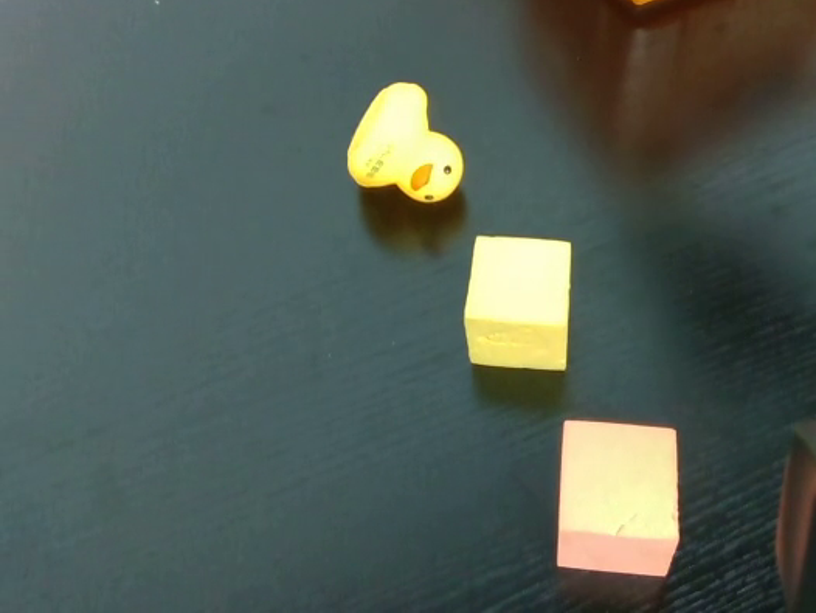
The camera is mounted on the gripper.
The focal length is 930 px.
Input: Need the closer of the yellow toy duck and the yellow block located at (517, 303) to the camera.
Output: It looks like the yellow block is nearer.
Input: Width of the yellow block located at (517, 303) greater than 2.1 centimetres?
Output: Yep.
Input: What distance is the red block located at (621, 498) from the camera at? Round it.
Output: Depth: 30 centimetres.
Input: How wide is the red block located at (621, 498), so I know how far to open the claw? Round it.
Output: Just about 4 centimetres.
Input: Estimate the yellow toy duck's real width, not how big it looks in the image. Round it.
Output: roughly 5 centimetres
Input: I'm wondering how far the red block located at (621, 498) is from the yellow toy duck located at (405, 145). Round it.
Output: Roughly 18 centimetres in a straight line.
